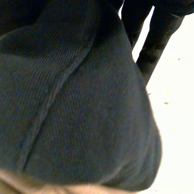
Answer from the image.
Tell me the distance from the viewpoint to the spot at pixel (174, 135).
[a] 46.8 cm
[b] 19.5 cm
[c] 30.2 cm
[a] 46.8 cm
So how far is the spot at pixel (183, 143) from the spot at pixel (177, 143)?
1.8 cm.
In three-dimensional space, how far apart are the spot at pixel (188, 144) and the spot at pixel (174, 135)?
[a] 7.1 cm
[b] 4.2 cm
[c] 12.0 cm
[b] 4.2 cm
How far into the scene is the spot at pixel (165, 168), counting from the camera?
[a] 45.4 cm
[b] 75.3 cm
[a] 45.4 cm
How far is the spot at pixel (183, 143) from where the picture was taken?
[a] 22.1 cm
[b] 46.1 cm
[b] 46.1 cm
